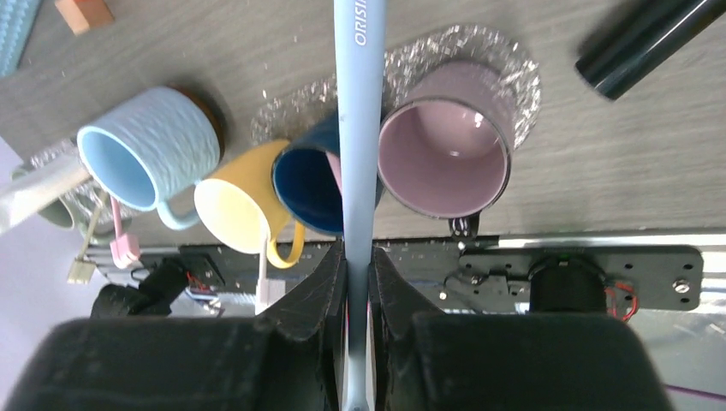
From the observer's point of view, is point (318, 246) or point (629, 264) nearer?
point (629, 264)

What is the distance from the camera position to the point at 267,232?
324 millimetres

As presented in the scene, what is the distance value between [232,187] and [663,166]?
335 millimetres

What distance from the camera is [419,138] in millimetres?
316

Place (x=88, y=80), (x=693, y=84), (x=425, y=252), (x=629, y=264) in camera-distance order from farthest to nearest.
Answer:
(x=88, y=80)
(x=425, y=252)
(x=629, y=264)
(x=693, y=84)

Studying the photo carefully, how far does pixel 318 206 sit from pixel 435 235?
13.5cm

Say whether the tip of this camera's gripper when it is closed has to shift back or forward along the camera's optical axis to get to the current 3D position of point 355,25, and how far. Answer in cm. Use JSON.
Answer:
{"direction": "back", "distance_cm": 7.6}

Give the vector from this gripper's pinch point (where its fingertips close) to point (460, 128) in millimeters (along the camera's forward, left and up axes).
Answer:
(164, -84, 83)

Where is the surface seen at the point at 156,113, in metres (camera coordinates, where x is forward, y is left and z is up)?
(0.341, 0.194, 0.087)

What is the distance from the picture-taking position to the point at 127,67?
1.371 ft

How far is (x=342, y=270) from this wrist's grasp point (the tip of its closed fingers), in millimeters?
43

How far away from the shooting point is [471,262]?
39.1cm

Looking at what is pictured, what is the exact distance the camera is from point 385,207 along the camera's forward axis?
0.399 metres

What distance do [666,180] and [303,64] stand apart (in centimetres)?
31.0

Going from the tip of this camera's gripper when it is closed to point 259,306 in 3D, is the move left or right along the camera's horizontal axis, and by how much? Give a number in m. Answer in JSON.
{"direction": "left", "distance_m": 0.077}

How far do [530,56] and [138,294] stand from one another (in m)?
0.611

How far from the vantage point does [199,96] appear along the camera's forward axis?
40.3 centimetres

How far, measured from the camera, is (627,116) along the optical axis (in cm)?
26.2

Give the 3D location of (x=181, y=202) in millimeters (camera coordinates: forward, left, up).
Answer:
(537, 268, 6)

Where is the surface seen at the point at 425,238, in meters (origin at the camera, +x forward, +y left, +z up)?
(0.408, -0.067, -0.035)

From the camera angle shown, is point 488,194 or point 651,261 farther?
point 651,261

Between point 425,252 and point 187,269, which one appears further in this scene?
point 187,269

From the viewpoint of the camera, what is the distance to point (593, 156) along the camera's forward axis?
287mm

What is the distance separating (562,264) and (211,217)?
0.331m

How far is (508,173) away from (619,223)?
0.163 m

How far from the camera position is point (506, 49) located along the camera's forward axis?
266 millimetres

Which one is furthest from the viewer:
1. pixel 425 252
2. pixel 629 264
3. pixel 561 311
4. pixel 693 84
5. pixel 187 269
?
pixel 187 269
